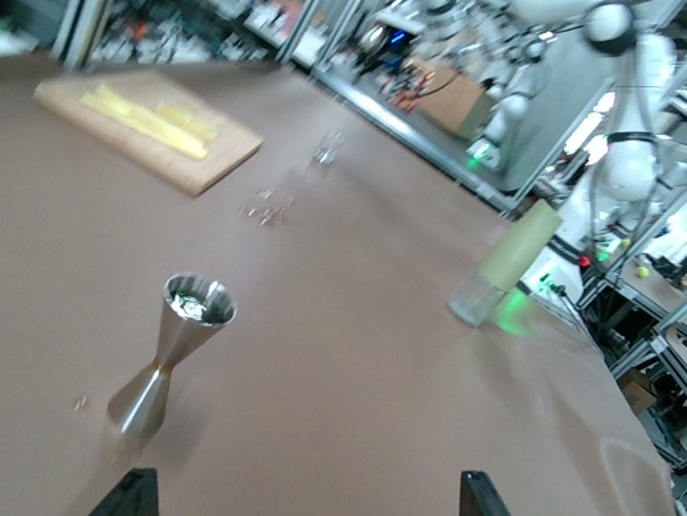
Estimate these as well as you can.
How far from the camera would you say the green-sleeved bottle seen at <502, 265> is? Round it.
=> approx. 84 cm
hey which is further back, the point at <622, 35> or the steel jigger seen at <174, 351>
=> the point at <622, 35>
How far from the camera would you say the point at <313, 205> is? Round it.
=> approx. 92 cm
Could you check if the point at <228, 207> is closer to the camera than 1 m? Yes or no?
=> yes
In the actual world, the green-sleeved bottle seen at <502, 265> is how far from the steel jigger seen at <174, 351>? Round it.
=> approx. 63 cm
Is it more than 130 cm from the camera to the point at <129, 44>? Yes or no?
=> no
